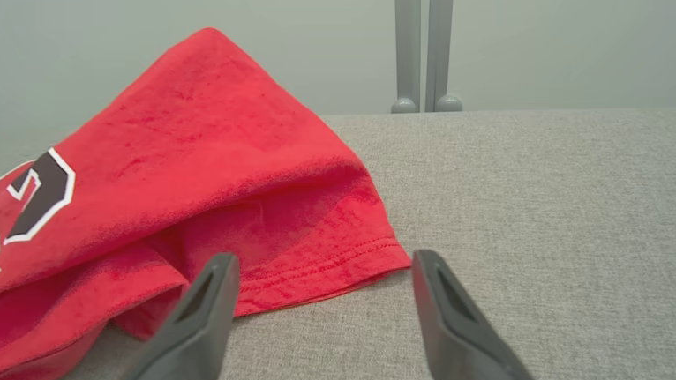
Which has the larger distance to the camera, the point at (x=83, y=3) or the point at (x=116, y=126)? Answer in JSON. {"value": "point at (x=83, y=3)"}
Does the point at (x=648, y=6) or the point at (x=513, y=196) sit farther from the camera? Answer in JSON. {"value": "point at (x=648, y=6)"}
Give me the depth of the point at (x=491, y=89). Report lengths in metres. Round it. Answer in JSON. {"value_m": 0.69}
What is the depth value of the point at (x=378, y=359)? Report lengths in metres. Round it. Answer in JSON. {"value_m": 0.19}
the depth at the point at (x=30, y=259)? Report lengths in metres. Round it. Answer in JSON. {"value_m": 0.17}
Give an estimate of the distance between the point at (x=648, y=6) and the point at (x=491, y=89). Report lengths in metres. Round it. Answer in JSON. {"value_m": 0.21}
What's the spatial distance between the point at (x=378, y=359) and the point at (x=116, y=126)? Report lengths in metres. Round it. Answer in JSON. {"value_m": 0.16}
